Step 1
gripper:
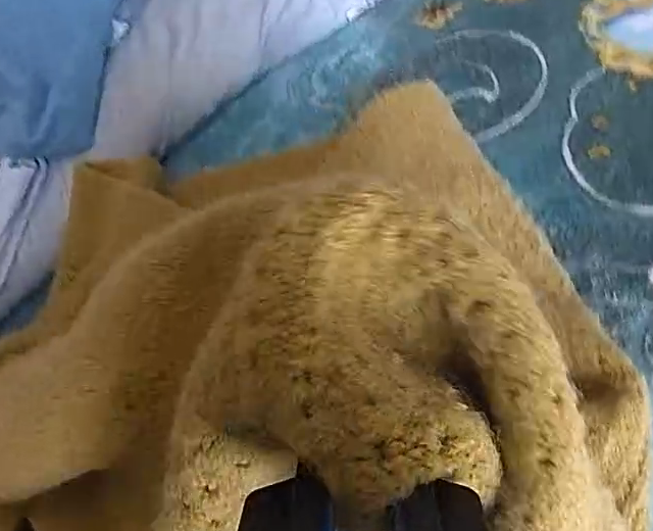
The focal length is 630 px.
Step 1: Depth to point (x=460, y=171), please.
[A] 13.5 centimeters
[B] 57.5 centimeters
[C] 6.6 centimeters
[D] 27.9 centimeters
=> D
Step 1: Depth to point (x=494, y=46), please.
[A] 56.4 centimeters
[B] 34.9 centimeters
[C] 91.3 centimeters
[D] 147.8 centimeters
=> B
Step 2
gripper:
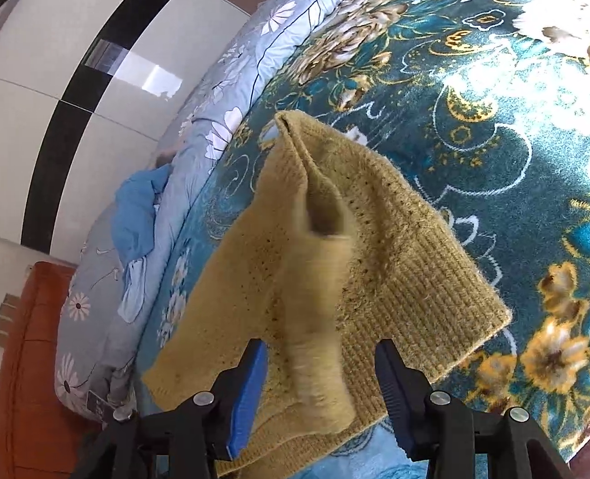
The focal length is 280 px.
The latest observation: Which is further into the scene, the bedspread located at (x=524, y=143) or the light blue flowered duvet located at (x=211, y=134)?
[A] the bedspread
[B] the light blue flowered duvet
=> B
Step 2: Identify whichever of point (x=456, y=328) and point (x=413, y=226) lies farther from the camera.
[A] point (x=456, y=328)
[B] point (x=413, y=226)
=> B
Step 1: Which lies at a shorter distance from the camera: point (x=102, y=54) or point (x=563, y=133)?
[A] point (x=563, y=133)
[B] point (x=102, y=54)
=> A
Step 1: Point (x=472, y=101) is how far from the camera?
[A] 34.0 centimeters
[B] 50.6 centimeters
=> A
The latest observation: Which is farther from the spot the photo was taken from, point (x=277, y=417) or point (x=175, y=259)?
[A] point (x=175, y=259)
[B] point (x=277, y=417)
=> A
